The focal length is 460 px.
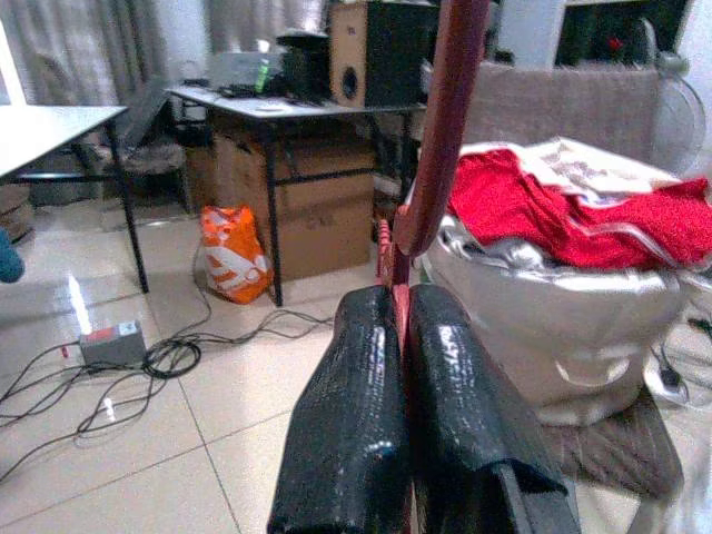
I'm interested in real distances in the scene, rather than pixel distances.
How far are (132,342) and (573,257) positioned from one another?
1.21m

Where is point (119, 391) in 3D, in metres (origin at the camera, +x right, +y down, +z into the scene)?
(-0.661, 0.348, 1.237)

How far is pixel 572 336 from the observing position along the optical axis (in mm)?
561

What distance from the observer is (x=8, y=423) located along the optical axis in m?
1.12

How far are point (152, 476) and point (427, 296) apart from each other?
1.13m

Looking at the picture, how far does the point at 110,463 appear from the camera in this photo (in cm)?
103.0

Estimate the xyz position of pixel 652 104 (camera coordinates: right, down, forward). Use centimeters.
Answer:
(57.6, -31.7, 88.2)

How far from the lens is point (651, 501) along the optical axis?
0.60 meters

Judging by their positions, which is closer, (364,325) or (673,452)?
(364,325)

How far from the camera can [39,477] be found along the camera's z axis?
0.99 meters

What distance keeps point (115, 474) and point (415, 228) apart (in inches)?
46.58

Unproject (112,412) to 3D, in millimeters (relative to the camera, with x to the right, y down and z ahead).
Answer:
(-642, 383, 1168)

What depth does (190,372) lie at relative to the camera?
1.32 meters

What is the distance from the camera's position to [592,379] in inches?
23.43

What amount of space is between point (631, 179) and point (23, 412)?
1465 mm

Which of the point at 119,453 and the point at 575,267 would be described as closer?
the point at 575,267

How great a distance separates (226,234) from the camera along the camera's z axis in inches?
60.68

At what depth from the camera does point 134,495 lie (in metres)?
0.96

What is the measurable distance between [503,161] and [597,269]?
190 millimetres

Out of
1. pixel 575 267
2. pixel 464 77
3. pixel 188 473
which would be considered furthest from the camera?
pixel 188 473

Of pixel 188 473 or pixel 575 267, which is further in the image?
pixel 188 473

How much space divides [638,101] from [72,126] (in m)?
1.31

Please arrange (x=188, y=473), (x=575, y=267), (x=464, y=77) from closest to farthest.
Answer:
(x=464, y=77) < (x=575, y=267) < (x=188, y=473)
